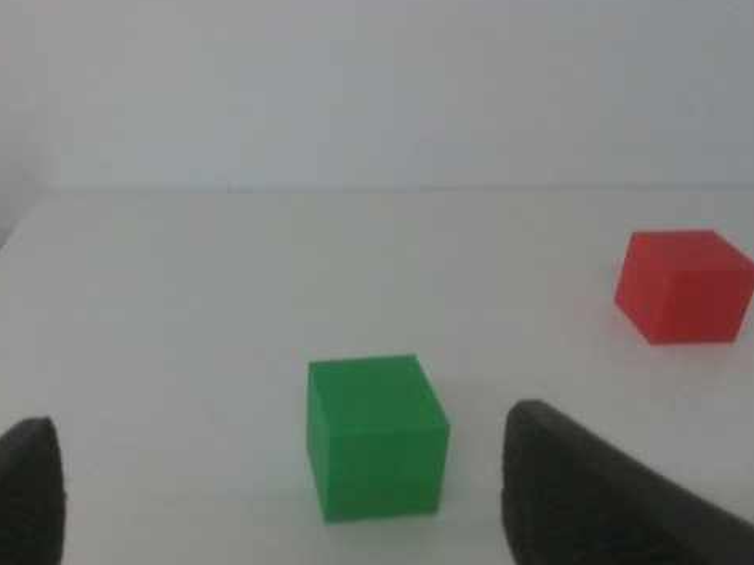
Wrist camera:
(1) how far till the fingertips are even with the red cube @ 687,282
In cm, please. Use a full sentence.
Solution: The fingertips would come level with the red cube @ 687,282 after a forward move of 27.3 centimetres.
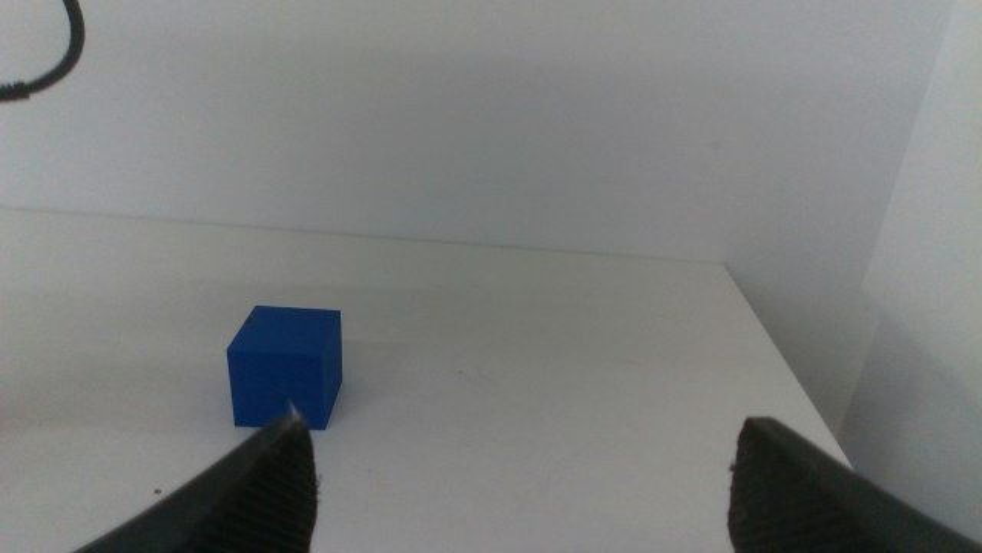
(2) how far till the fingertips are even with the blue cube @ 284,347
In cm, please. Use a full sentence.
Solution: The fingertips would come level with the blue cube @ 284,347 after a forward move of 23.6 centimetres.
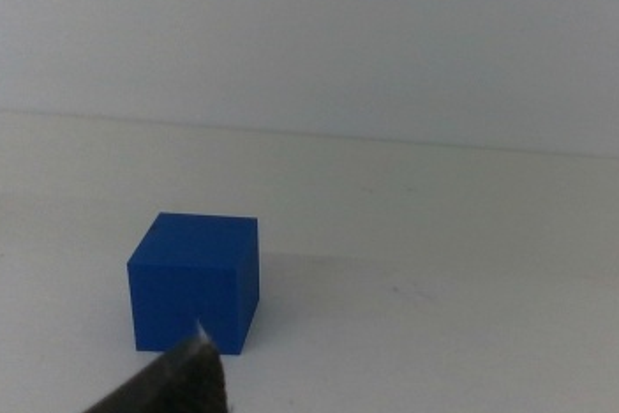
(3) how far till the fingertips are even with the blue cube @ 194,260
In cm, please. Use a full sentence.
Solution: The fingertips would come level with the blue cube @ 194,260 after a forward move of 23.6 centimetres.
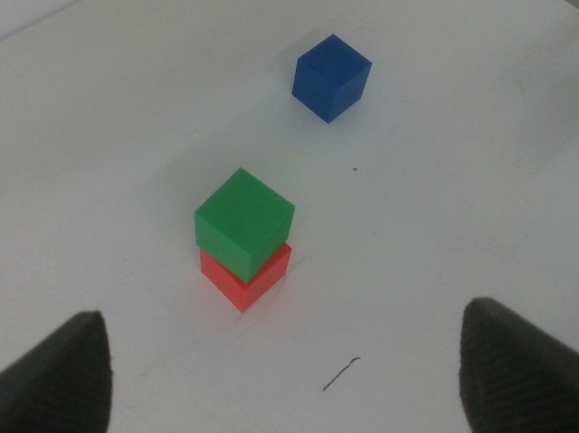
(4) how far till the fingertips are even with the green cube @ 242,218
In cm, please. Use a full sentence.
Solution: The fingertips would come level with the green cube @ 242,218 after a forward move of 25.1 centimetres.
